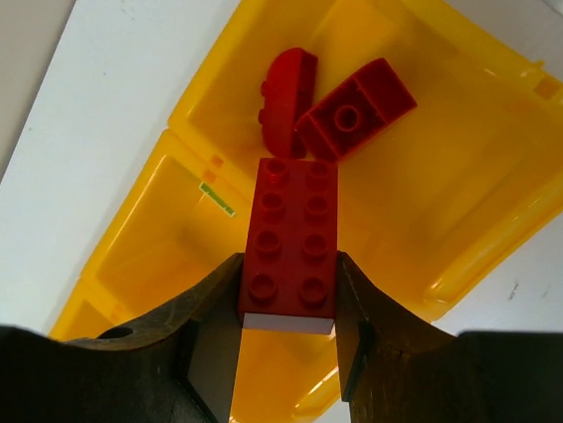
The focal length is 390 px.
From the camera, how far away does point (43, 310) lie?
0.398m

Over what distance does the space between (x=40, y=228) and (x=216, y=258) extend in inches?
7.42

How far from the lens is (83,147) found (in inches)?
13.01

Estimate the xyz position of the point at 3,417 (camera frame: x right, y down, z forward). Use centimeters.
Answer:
(-2.5, 1.9, 3.7)

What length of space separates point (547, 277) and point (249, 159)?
0.612 ft

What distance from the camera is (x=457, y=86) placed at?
0.216 metres

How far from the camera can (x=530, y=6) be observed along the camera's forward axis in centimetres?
19.6

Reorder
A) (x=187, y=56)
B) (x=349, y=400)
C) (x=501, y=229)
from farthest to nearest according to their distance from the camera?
(x=187, y=56), (x=501, y=229), (x=349, y=400)

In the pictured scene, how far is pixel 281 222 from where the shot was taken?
14.0cm

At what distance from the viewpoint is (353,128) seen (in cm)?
20.5

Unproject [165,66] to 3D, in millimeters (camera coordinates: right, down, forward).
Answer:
(-83, -104, 284)

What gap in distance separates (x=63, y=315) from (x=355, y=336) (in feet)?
0.829

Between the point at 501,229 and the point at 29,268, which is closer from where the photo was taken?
the point at 501,229

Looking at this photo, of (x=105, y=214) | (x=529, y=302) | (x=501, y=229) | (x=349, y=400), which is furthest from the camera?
(x=105, y=214)

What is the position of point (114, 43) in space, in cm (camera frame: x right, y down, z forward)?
(-12.3, -12.5, 29.5)

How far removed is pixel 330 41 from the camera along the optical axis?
0.773 ft

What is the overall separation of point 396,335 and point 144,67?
281mm

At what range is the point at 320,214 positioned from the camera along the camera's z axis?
0.455ft

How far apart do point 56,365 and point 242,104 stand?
0.191m

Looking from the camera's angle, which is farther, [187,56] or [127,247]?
[187,56]

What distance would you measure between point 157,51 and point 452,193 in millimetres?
224

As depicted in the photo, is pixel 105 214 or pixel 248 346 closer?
pixel 248 346

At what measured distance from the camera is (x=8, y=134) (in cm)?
35.3
